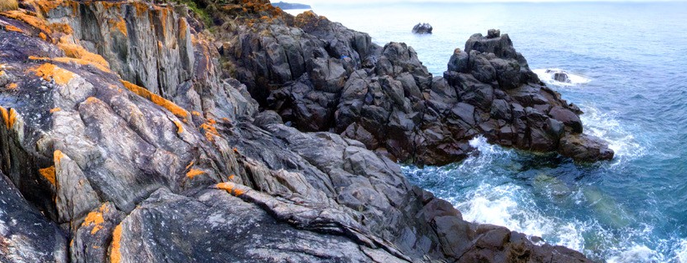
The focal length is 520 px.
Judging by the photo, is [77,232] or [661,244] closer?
[77,232]

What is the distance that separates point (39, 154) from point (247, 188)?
4.33 metres

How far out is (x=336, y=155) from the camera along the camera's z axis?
90.7 ft

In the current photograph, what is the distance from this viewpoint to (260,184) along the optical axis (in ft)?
60.2

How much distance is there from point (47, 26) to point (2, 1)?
2.51m

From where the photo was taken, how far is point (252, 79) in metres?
50.8

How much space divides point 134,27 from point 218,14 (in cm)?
3720

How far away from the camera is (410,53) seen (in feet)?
173

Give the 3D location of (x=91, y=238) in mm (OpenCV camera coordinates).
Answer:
(-4545, 2042, 13009)

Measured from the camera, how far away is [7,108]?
15.1m

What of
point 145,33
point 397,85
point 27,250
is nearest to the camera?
point 27,250

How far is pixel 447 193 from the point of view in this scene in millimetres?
33072

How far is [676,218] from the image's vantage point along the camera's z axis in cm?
2547

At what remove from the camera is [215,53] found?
144 ft

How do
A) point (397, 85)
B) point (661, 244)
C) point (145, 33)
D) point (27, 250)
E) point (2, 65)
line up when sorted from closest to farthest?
point (27, 250)
point (2, 65)
point (661, 244)
point (145, 33)
point (397, 85)

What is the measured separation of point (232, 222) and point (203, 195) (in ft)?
4.21

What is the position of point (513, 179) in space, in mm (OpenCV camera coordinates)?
(11710, 3290, 33372)

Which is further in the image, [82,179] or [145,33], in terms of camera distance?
[145,33]

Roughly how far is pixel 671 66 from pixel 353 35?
149 feet

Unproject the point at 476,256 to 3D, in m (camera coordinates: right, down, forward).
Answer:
(6.27, 5.61, 23.02)

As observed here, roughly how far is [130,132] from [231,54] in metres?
38.9

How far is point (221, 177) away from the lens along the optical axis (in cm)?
1668
